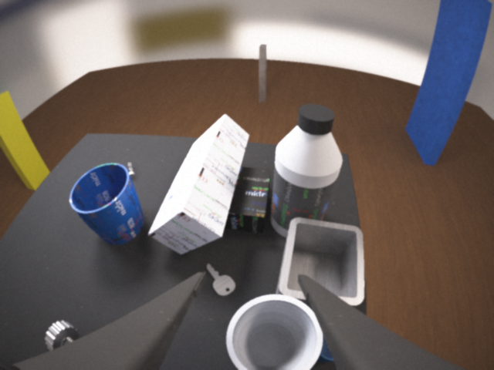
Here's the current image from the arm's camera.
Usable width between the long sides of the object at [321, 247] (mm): 58
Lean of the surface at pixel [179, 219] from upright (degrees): 1
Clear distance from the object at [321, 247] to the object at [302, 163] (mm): 8
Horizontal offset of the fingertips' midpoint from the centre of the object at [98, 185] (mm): 198
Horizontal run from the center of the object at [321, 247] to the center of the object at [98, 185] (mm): 240
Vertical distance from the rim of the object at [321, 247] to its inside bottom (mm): 46
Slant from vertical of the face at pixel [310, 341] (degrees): 3
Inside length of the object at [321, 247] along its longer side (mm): 66
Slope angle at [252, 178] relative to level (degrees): 0
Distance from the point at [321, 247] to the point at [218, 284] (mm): 111
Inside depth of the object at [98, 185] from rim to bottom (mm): 65
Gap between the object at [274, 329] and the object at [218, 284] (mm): 44
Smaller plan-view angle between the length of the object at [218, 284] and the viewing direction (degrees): 36
